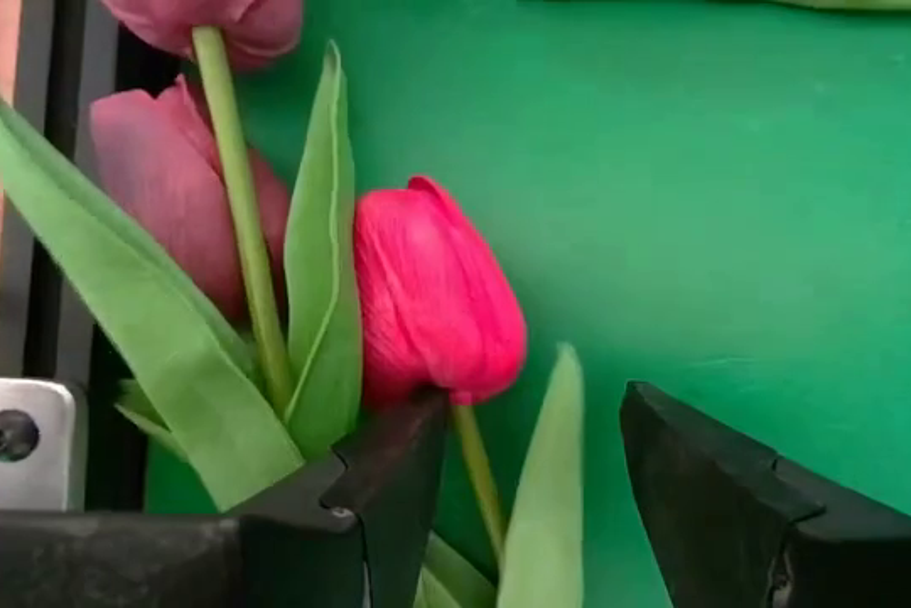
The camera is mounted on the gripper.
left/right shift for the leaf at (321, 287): left 3.6 centimetres
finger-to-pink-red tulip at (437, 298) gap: 2.8 centimetres
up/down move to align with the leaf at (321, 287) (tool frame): up 2.6 centimetres
